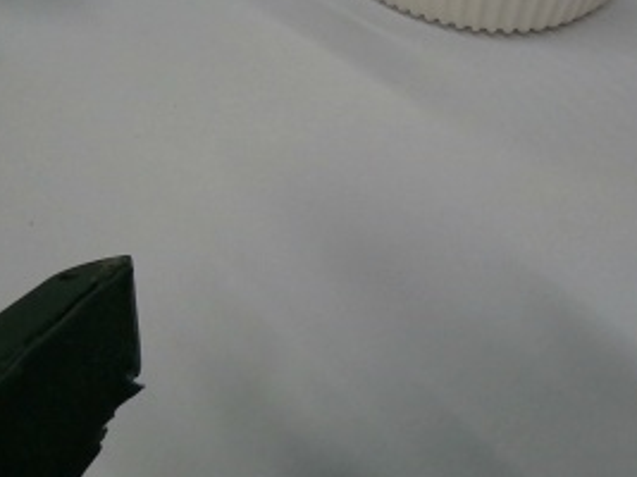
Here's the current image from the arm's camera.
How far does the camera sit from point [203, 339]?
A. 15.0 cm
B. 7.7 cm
A

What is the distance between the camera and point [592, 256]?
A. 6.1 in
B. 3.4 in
A

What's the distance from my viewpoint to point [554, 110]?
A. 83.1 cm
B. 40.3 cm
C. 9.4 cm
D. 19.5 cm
D

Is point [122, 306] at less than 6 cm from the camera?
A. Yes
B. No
B

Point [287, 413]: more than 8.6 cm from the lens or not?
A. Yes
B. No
A

